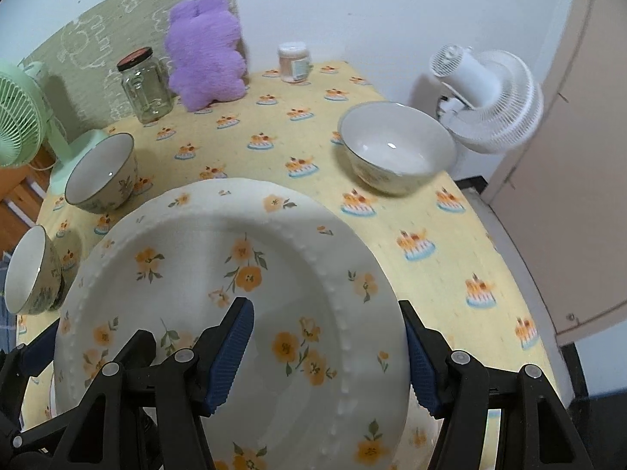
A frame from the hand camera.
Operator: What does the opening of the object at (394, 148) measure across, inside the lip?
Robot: 4.6 inches
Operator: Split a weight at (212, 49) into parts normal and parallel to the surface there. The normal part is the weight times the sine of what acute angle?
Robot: 27 degrees
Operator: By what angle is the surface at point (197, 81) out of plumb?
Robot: 14 degrees
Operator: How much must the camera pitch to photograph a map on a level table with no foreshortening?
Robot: 30 degrees
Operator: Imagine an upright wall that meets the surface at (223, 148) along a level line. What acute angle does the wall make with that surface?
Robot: 90 degrees
